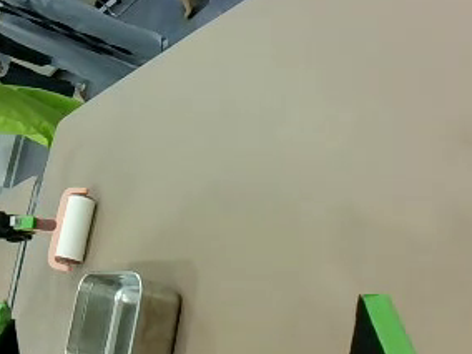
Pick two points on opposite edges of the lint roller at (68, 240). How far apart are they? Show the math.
True size: about 13.7 cm
Endpoints: (61, 270), (81, 188)
Apparent size = sqrt((81 - 61)^2 + (270 - 188)^2) = 84 px
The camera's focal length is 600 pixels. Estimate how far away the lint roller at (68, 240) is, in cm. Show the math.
Distance = focal length * true size / apparent size = 600 * 13.7 / 84 = 97.9 cm
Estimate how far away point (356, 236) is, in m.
0.456
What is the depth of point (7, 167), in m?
3.954
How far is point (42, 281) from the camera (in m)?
1.059
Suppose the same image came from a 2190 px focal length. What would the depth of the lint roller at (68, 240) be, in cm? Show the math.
Distance = focal length * true size / apparent size = 2190 * 13.7 / 84 = 357.2 cm
